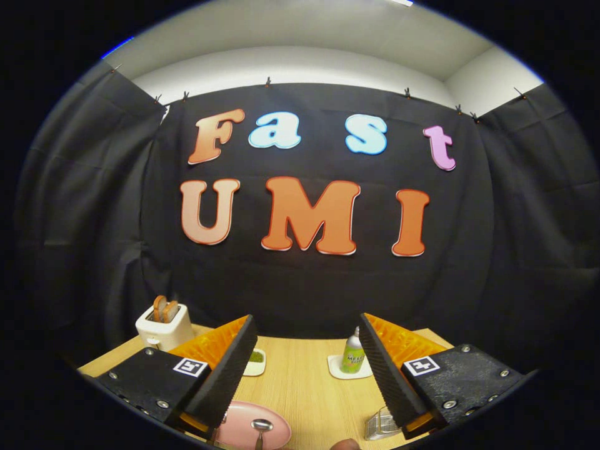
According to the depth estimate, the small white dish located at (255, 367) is 42.2cm from the camera.
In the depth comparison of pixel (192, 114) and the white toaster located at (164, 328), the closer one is the white toaster located at (164, 328).
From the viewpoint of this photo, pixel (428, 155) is 70.8cm away.
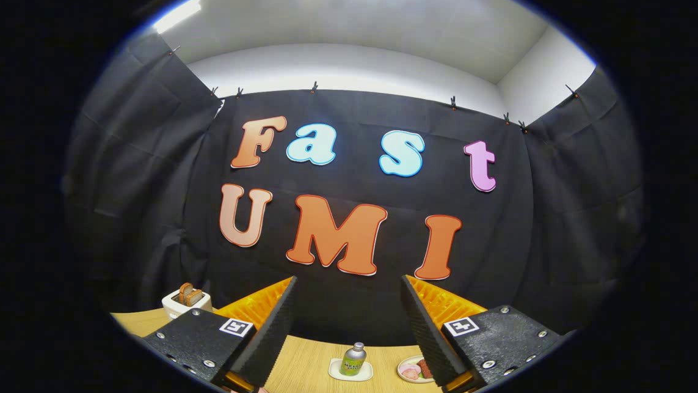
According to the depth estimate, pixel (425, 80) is 122.0cm from the camera.
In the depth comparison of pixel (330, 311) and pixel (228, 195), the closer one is pixel (330, 311).
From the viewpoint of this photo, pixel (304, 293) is 67.1cm away.
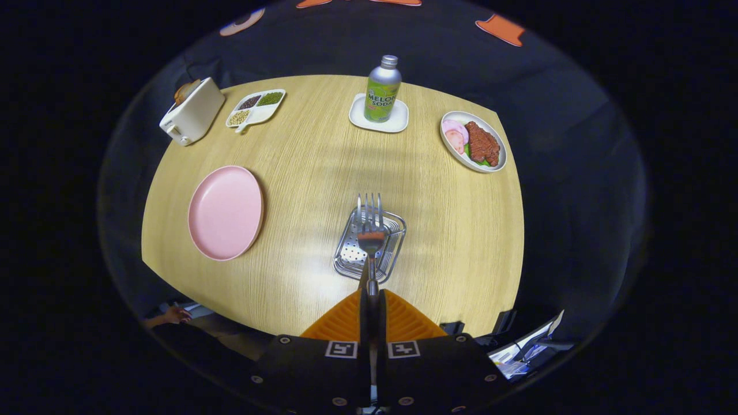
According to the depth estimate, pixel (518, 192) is 37.9cm from the camera.
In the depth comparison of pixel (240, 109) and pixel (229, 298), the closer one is pixel (229, 298).
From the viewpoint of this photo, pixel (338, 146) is 35.7cm away.
